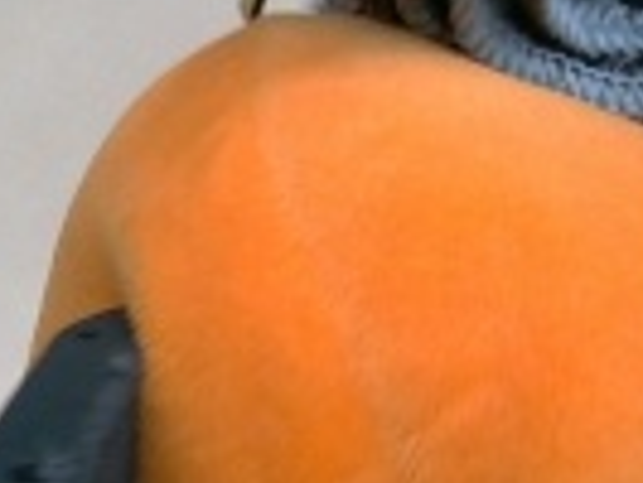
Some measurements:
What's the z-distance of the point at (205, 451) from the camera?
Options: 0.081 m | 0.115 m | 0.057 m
0.081 m
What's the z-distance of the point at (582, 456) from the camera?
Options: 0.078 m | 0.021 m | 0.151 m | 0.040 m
0.078 m
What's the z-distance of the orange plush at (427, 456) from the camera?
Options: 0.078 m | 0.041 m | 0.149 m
0.078 m
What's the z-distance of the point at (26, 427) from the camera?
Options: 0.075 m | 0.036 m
0.075 m
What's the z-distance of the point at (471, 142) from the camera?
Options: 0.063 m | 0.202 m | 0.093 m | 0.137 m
0.093 m
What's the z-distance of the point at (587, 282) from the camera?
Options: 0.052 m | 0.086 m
0.086 m
